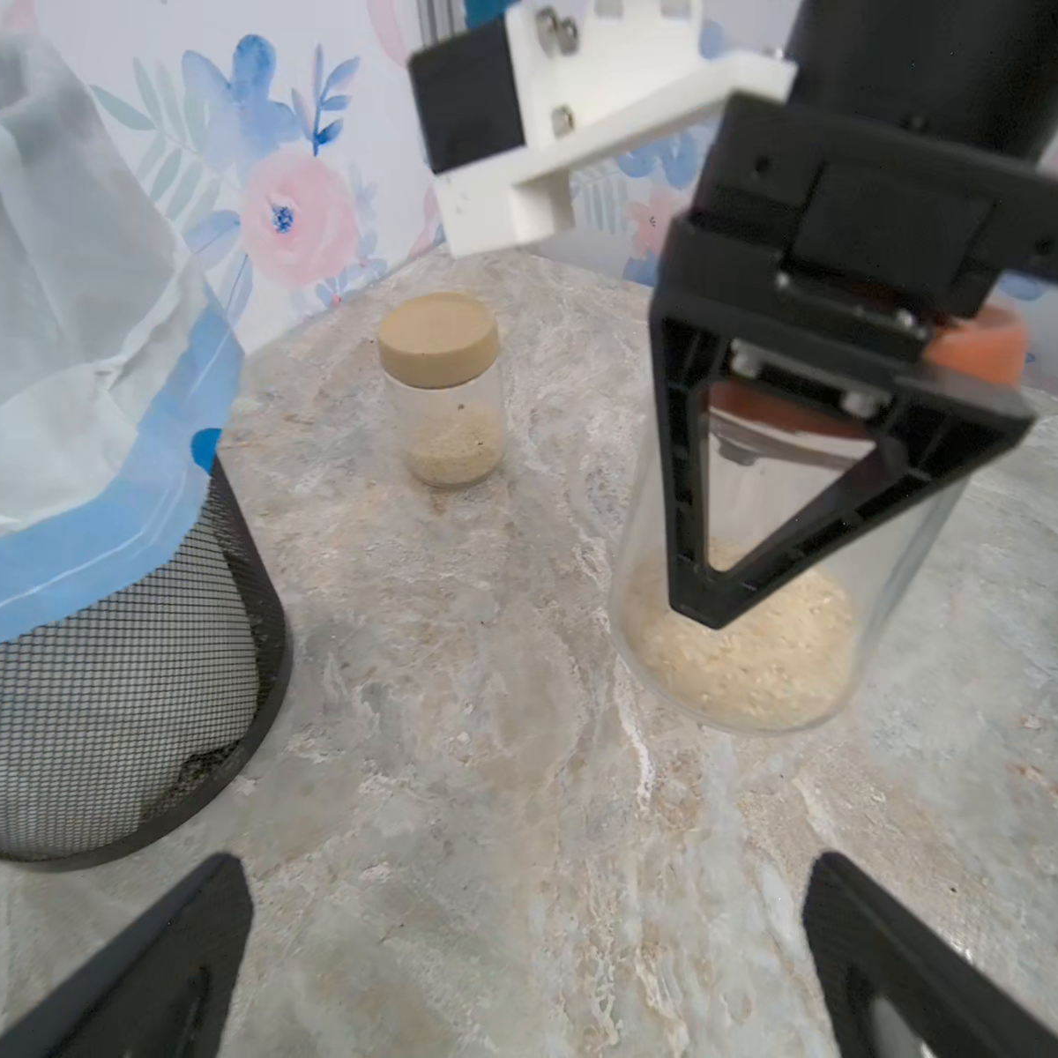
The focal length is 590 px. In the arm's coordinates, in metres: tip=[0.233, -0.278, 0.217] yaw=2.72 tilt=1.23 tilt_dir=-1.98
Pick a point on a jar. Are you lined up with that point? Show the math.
Jar: at (438, 336)
Spot straight below the gripper: (559, 1039)
Gap right in the picture ≈ -0.062 m
Gap up in the picture ≈ 0.323 m
Picture right, in the arm's axes = (cos(yaw), sin(yaw)) = (cos(2.72), sin(2.72)) = (-0.912, 0.409)
Picture up, in the arm's axes = (-sin(yaw), cos(yaw)) = (-0.409, -0.912)
Move = gap right × picture right + gap up × picture up = -0.062 × (-0.912, 0.409) + 0.323 × (-0.409, -0.912) = (-0.076, -0.320) m
New position = tip + move = (0.233, -0.278) + (-0.076, -0.320) = (0.157, -0.598) m
Length of the move = √((-0.076)² + (-0.320)²) = 0.329 m
Lined up (within 0.02 m)? 0.329 ≥ 0.02, so no
